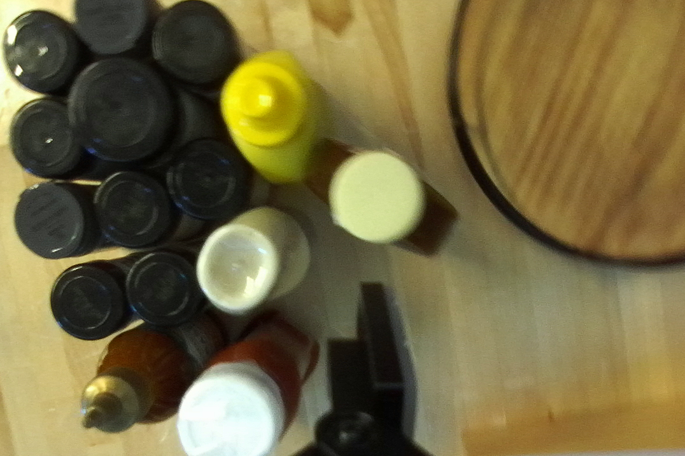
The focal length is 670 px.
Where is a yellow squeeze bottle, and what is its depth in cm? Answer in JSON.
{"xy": [270, 91], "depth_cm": 30.7}
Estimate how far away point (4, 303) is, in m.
0.497
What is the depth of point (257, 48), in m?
0.454
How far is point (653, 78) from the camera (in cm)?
41.0
